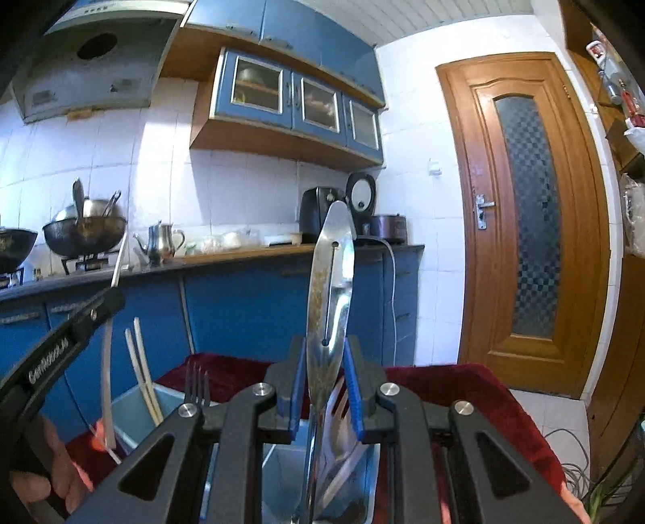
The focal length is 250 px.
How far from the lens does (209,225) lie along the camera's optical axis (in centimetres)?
103.3

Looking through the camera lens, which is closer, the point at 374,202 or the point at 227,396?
the point at 227,396

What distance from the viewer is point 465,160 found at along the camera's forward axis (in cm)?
105.3

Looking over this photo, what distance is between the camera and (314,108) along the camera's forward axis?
1.011 m

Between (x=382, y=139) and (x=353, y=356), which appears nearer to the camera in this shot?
(x=353, y=356)

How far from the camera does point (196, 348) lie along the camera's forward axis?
0.556 m

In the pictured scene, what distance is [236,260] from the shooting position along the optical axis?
2.041 ft

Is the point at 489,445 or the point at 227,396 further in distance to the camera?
the point at 227,396

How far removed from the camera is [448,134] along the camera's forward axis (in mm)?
1096

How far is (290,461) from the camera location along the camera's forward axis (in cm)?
13.4

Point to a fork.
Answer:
(196, 382)

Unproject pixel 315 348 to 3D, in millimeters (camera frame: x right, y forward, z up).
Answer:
(-4, 110, -31)

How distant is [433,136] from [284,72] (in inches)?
35.26

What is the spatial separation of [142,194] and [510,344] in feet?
6.245

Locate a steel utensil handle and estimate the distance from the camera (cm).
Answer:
(331, 290), 11.8 cm

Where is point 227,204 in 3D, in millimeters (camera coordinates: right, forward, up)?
(-460, 1083, 362)

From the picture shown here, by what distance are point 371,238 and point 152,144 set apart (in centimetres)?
114.3

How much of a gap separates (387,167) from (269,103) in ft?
2.848

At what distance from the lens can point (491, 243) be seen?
1.037 metres
